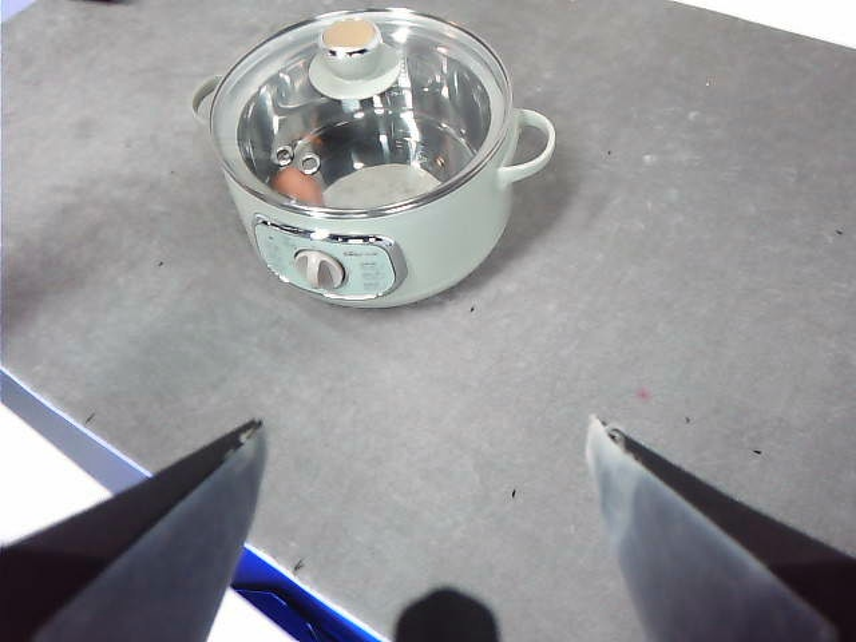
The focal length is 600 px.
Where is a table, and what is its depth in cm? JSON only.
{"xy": [670, 336], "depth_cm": 50.5}
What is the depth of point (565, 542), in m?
0.425
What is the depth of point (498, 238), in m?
0.534
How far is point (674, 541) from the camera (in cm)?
9.8
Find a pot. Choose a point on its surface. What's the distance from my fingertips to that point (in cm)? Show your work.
Where the fingertips would meet: at (443, 464), depth ≈ 12.3 cm
Pot: at (442, 228), depth ≈ 44.9 cm
Forward = object depth − fingertip depth = 44.9 − 12.3 = 32.6 cm
Right of the fingertips ≈ 0.1 cm
Down from the fingertips ≈ -9.8 cm
Straight-line distance = √(forward² + right² + down²) = √(32.6² + 0.1² + (-9.8)²) = 34.0 cm
